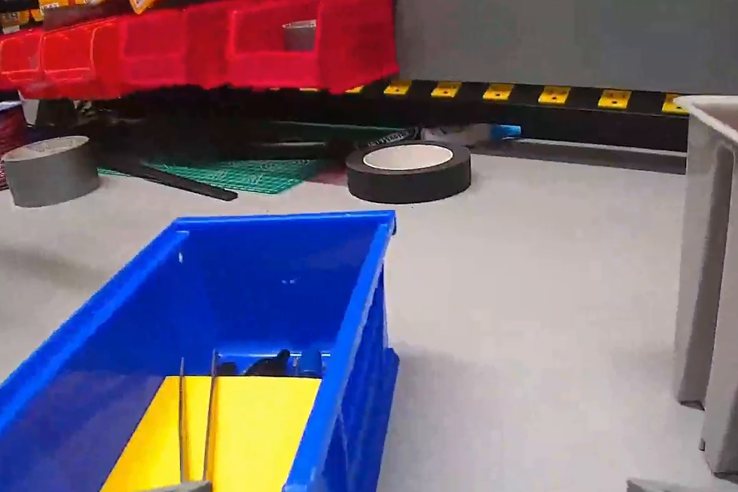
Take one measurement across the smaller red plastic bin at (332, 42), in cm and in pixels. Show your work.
Physical size: about 15.2 cm
Edges: (229, 49), (395, 37)
Apparent size = sqrt((395 - 229)^2 + (49 - 37)^2) = 166 px
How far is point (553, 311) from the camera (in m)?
0.339
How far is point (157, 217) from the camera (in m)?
0.517
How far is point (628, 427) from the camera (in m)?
0.253
